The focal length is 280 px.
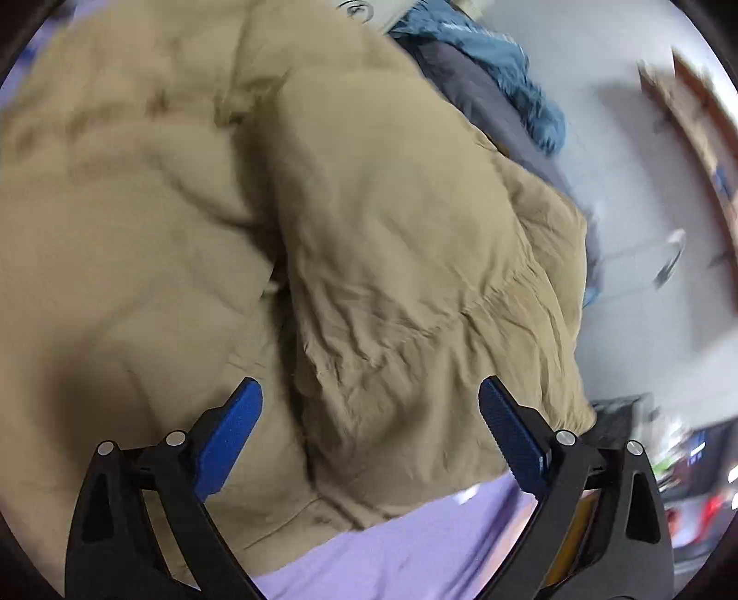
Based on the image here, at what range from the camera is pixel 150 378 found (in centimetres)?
11.0

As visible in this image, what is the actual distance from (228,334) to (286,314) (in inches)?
1.55

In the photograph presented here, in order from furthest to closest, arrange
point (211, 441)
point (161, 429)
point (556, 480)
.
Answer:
point (161, 429)
point (211, 441)
point (556, 480)

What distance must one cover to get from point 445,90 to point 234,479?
1256mm

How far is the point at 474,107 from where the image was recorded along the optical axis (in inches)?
31.01

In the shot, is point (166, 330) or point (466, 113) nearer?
point (166, 330)

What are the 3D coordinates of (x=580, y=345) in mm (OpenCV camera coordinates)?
(1024, 208, 1077)

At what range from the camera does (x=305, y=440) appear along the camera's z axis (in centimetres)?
16.2

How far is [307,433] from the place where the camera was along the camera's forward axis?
0.533 ft

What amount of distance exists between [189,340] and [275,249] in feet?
0.25

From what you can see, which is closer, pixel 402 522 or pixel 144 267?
pixel 144 267

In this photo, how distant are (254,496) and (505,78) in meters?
1.73

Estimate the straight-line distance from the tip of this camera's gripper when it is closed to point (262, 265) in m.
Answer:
0.09

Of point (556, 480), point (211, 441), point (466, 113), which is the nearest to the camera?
point (556, 480)

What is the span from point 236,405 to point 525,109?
161.0 centimetres

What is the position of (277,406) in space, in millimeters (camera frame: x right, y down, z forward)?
(-52, 62, 155)

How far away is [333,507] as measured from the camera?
15.4 centimetres

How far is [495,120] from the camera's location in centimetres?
76.2

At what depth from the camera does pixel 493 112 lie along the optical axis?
2.614ft

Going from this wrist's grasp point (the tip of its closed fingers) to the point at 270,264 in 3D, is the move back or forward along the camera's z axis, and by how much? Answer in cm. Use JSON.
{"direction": "forward", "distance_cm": 3.7}

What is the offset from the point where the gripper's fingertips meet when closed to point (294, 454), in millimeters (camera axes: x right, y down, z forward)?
(-46, 58, 25)

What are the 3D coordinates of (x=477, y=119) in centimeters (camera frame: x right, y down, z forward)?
(37.9, -62.2, 78.0)

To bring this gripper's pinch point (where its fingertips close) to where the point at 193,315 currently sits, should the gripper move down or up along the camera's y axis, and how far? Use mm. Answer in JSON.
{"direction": "up", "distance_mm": 29}

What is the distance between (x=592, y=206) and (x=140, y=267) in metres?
1.55

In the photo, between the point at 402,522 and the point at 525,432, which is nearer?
the point at 525,432

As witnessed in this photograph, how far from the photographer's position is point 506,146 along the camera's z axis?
71.3cm

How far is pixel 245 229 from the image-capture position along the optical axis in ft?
0.53
